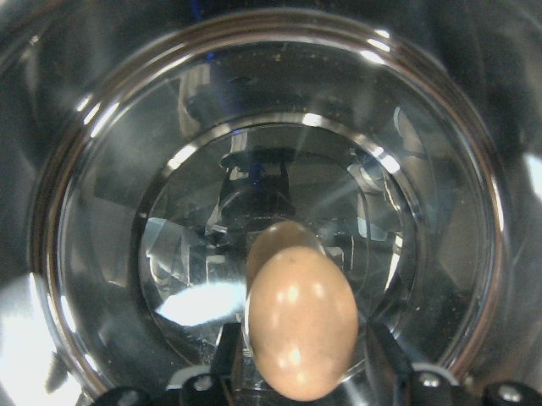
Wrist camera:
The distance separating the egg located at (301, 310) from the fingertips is 3 cm.
